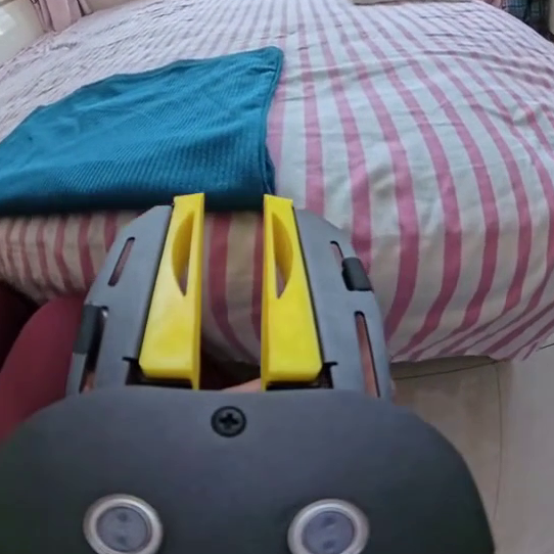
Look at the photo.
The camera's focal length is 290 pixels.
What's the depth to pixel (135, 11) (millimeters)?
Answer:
From the viewpoint of this photo, pixel (135, 11) is 1010 millimeters away.
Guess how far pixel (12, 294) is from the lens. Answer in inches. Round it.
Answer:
Pixel (12, 294) has a depth from the camera of 14 inches.
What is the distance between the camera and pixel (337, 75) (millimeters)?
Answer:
Relative to the camera, pixel (337, 75) sits at a depth of 353 millimeters.
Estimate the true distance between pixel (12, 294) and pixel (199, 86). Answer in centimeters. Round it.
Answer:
Going straight from pixel (12, 294) to pixel (199, 86) covers 47 centimeters.
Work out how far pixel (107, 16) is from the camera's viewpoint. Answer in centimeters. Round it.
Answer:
Relative to the camera, pixel (107, 16) sits at a depth of 112 centimeters.
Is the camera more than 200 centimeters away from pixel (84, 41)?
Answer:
No
